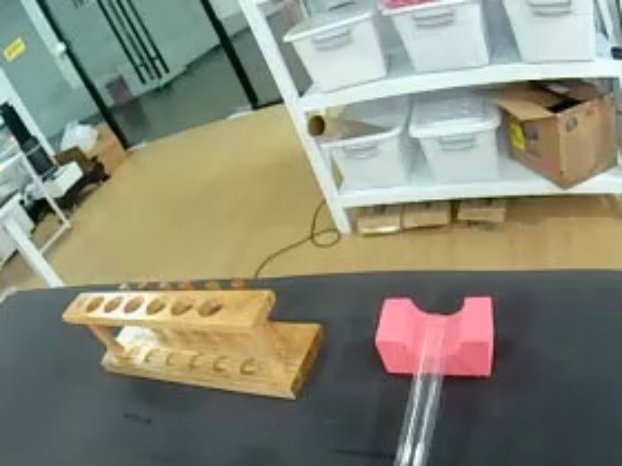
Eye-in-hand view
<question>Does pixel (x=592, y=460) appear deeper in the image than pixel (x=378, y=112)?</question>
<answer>no</answer>
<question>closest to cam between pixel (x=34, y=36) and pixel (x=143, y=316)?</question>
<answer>pixel (x=143, y=316)</answer>
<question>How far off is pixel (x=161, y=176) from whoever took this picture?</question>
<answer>approximately 11.0 ft</answer>
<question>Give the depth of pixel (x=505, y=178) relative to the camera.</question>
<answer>approximately 5.0 ft</answer>
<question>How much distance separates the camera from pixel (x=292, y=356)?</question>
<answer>approximately 1.2 ft</answer>
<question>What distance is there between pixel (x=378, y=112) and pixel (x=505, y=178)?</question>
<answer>approximately 1.8 ft</answer>
